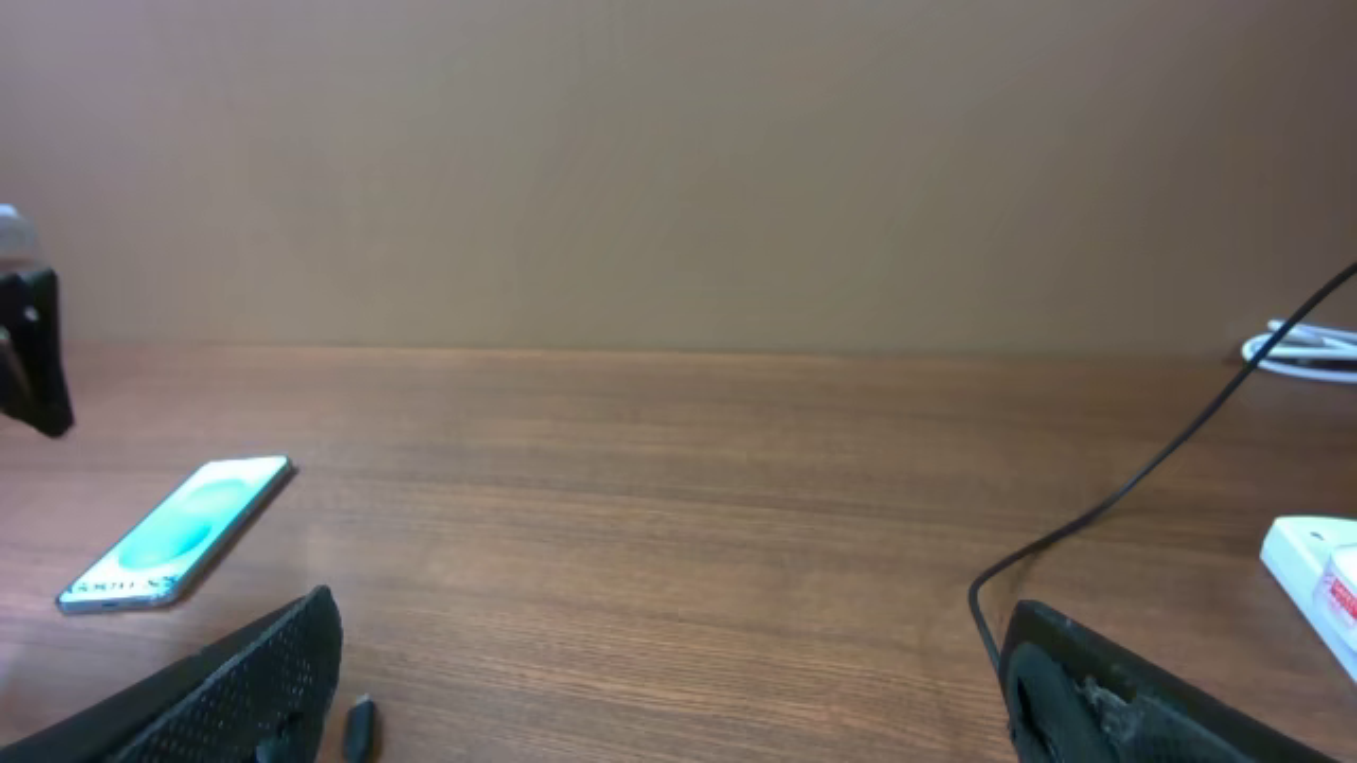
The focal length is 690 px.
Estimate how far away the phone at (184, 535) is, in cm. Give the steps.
Real size ≈ 14.1 cm
Edge pixels: (105, 608), (273, 456)
Size in pixels = √((273 − 105)² + (608 − 456)²) = 227 px
Depth = focal length × real size / size in pixels = 690 × 14.1 / 227 = 42.9 cm
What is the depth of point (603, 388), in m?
0.58
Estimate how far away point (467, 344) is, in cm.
69.4
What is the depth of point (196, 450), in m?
0.54
